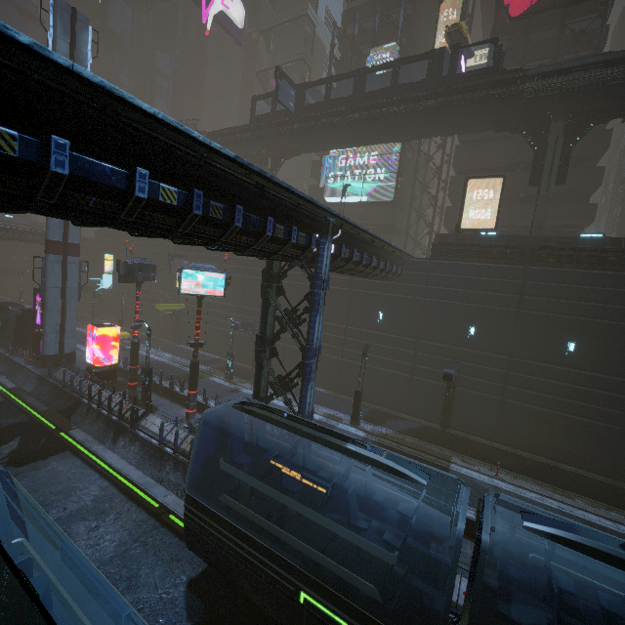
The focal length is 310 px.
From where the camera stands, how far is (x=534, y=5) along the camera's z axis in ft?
87.6

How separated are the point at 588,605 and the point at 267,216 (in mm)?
12048

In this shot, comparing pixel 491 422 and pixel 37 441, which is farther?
pixel 491 422

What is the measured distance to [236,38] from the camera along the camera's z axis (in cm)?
4975

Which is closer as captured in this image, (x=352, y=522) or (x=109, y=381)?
(x=352, y=522)

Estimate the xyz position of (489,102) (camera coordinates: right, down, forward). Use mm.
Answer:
(12354, -14668, 21781)

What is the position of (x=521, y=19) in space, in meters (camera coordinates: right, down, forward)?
(18.27, -25.59, 27.25)

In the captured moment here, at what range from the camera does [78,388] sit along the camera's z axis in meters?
21.3

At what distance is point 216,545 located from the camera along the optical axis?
9656 millimetres

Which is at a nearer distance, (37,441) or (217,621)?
(217,621)

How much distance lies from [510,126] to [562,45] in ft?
43.6

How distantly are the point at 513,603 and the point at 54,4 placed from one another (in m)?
39.2

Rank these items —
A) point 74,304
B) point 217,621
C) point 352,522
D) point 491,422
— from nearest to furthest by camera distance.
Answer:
point 352,522
point 217,621
point 491,422
point 74,304

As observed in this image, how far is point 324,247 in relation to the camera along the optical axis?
12.8 m

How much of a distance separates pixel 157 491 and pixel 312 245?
12.4 metres

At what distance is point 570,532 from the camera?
618 cm

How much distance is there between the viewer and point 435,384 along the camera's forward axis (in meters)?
23.0

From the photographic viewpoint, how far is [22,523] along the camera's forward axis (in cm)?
1201

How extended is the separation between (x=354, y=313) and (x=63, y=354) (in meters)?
24.2

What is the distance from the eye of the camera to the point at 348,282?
2636 centimetres

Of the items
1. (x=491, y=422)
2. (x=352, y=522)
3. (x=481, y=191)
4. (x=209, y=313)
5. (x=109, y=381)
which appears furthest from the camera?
(x=209, y=313)

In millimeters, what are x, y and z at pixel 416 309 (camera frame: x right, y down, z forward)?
(7915, -260, 23781)

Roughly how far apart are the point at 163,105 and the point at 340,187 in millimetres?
46206
